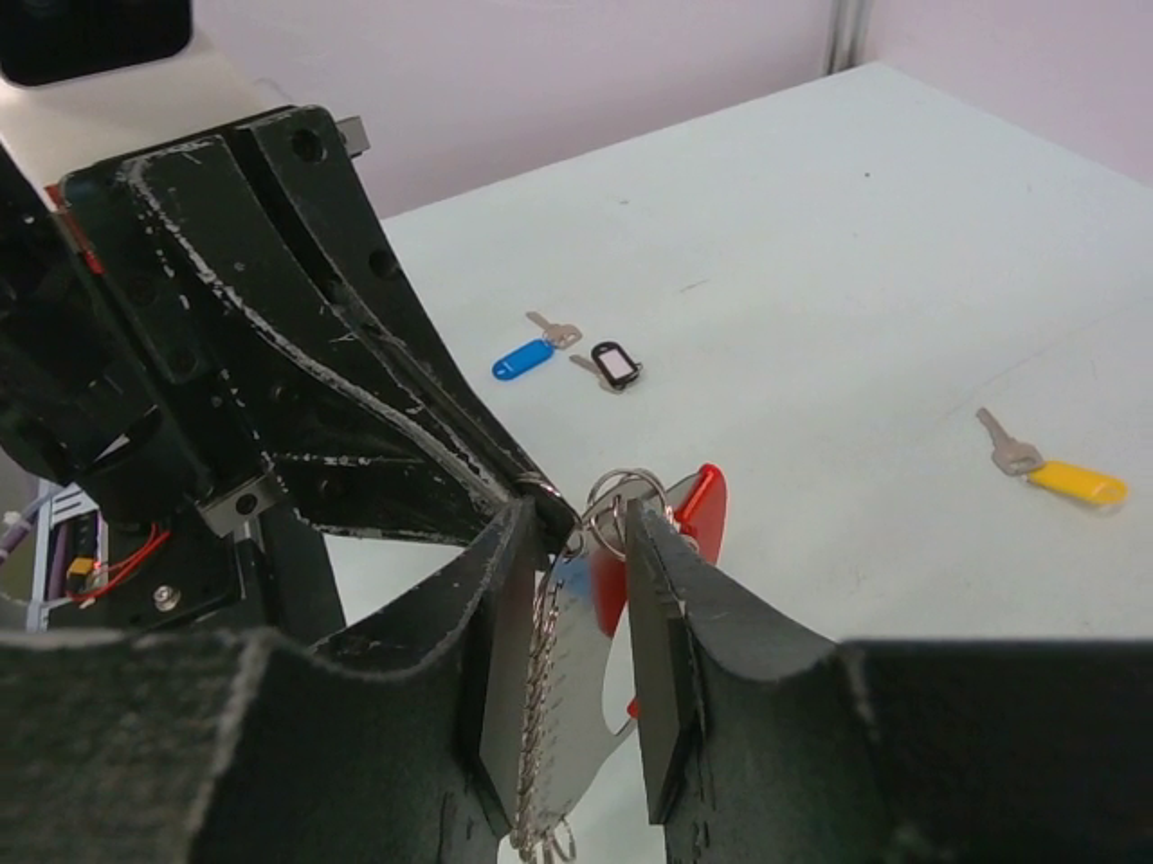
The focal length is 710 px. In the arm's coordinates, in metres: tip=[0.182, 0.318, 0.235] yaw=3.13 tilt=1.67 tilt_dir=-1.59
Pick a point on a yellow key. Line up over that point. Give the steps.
Yellow key: pixel (1063, 477)
Going straight down, the gripper lands at: (595, 607)
Error right in the picture ≈ 0.245 m
Error up in the picture ≈ 0.162 m
Picture right, in the arm's axes = (cos(yaw), sin(yaw)) = (cos(3.13), sin(3.13)) = (-1.000, 0.012)
Picture up, in the arm's axes = (-sin(yaw), cos(yaw)) = (-0.012, -1.000)
Move = error right × picture right + error up × picture up = 0.245 × (-1.000, 0.012) + 0.162 × (-0.012, -1.000) = (-0.247, -0.159) m
Goal = tip + move = (0.182, 0.318) + (-0.247, -0.159) = (-0.065, 0.159) m
Distance to move = √((-0.247)² + (-0.159)²) = 0.294 m
Lined up to begin with (within 0.02 m)? 0.294 ≥ 0.02, so no
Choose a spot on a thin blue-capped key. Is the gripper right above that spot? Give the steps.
Thin blue-capped key: pixel (534, 351)
Going straight down, the gripper lands at: (595, 607)
Error right in the picture ≈ -0.057 m
Error up in the picture ≈ 0.306 m
Picture right, in the arm's axes = (cos(yaw), sin(yaw)) = (cos(3.13), sin(3.13)) = (-1.000, 0.012)
Picture up, in the arm's axes = (-sin(yaw), cos(yaw)) = (-0.012, -1.000)
Move = error right × picture right + error up × picture up = -0.057 × (-1.000, 0.012) + 0.306 × (-0.012, -1.000) = (0.053, -0.307) m
Goal = tip + move = (0.182, 0.318) + (0.053, -0.307) = (0.235, 0.011) m
Distance to move = √(0.053² + (-0.307)²) = 0.312 m
Lined up (within 0.02 m)? 0.312 ≥ 0.02, so no
